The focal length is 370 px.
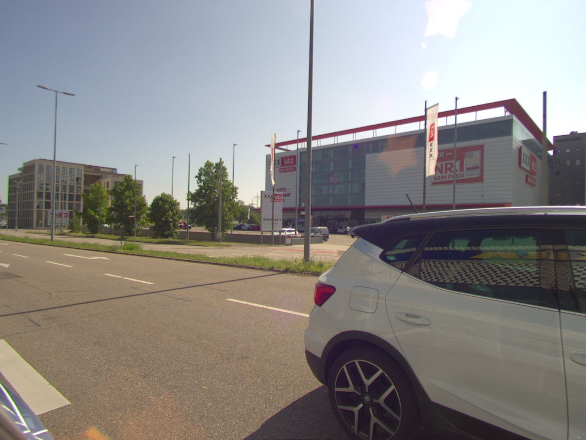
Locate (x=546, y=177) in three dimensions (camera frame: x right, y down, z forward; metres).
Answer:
(15.02, -2.46, 21.41)

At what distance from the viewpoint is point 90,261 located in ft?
50.6

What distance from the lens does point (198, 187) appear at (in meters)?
44.7

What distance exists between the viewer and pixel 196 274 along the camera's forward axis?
1122 cm

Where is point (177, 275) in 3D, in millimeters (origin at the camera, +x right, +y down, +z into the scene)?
(-3430, 1587, 10881)

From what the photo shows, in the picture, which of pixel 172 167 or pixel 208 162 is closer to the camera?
pixel 208 162

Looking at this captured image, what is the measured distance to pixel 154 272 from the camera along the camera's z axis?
11454 mm

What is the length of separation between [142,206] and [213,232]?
24.3 m

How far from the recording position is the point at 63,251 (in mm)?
21705

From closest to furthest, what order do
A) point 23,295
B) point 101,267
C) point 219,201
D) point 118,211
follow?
point 23,295 < point 101,267 < point 219,201 < point 118,211

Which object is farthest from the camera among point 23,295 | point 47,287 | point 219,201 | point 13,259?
point 219,201

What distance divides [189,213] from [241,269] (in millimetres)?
34642

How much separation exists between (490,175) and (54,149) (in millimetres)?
78020

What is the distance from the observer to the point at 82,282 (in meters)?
9.72

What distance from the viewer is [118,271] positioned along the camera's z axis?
12110 mm

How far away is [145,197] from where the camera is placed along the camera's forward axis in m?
66.9

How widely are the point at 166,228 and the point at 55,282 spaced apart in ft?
151

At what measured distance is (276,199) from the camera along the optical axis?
40.8m

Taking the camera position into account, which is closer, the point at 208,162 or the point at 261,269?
the point at 261,269

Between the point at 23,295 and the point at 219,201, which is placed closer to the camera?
the point at 23,295

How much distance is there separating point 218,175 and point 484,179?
6006cm

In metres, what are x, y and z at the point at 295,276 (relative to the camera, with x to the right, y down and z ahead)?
(0.06, 1.53, 10.23)

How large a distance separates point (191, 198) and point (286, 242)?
12611 millimetres
